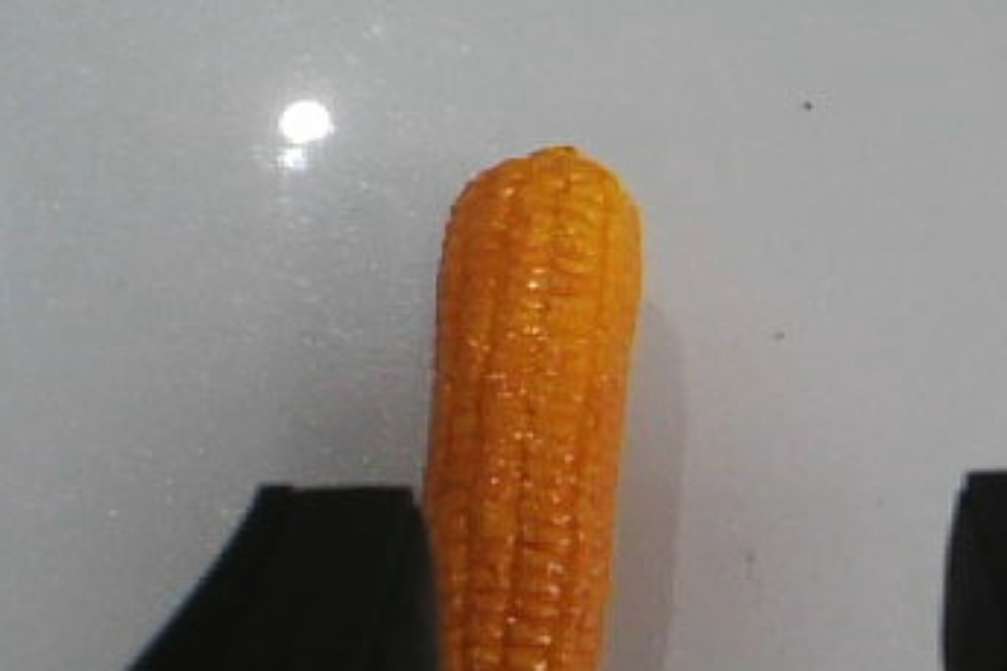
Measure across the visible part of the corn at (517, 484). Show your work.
Actual size ~ 3.8 cm
Opposite edges: (425, 478), (615, 491)
Apparent size = sqrt((615 - 425)**2 + (491 - 478)**2) = 190 px
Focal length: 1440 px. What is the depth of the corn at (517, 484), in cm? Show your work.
Depth = focal length * actual size / apparent size = 1440 * 3.8 / 190 = 28.8 cm
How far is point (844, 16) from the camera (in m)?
0.39
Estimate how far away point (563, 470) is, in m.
0.28
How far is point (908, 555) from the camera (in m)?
0.32
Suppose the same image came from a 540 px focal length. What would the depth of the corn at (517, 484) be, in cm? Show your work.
Depth = focal length * actual size / apparent size = 540 * 3.8 / 190 = 10.8 cm
